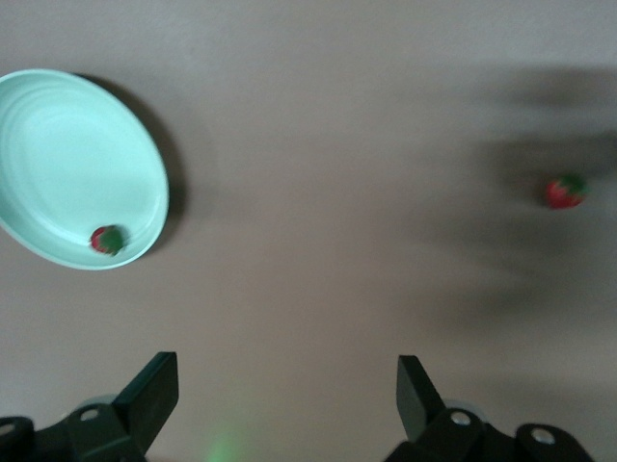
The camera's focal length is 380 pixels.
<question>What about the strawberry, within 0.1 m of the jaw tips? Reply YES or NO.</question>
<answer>NO</answer>
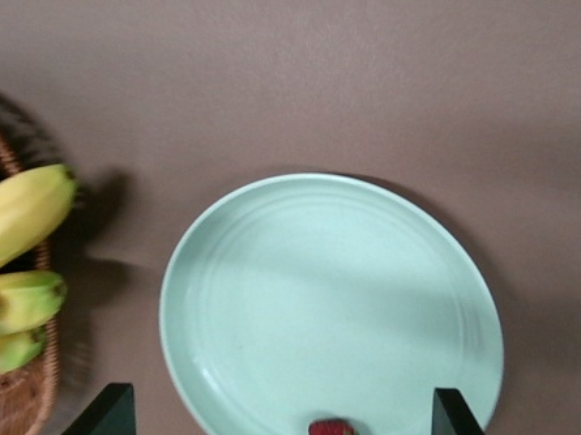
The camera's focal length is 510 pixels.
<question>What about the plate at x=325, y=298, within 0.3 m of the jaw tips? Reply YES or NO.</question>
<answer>YES</answer>
